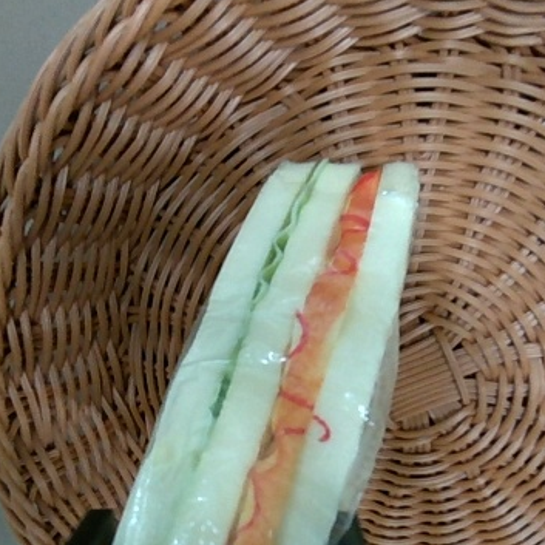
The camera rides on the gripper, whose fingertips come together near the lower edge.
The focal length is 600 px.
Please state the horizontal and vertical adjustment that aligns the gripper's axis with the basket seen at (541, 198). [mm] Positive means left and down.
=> [-101, -93]
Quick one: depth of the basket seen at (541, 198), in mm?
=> 192
